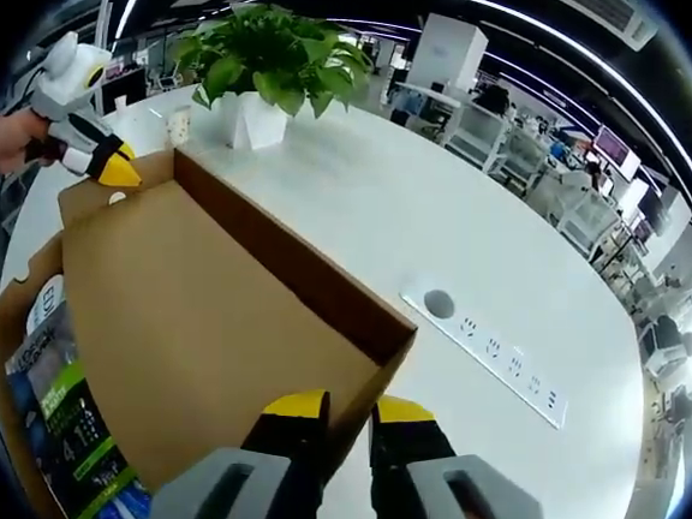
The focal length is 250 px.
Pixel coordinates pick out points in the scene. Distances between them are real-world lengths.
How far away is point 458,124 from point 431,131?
5.632 feet

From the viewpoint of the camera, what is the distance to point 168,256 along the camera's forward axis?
0.532 feet

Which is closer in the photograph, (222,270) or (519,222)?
(222,270)

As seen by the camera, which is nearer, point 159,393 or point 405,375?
point 159,393

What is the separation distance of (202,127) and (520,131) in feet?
9.319

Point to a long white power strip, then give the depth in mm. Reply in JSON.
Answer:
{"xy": [499, 355], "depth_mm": 247}

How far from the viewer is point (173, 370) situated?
0.111 metres

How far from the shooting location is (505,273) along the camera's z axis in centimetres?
35.4

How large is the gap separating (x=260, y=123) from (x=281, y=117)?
0.047 meters

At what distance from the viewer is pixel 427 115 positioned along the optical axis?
11.606 ft

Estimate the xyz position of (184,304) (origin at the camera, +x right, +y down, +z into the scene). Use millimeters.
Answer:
(-107, 28, 141)

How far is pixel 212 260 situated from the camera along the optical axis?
6.67 inches

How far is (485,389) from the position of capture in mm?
214

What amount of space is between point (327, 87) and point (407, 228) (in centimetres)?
26.6

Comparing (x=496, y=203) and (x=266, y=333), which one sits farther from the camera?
(x=496, y=203)

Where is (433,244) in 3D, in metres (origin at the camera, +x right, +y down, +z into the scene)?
(0.127, -0.023, 0.355)

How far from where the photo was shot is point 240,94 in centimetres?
33.8

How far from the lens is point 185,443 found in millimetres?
85

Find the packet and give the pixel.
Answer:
(72, 439)
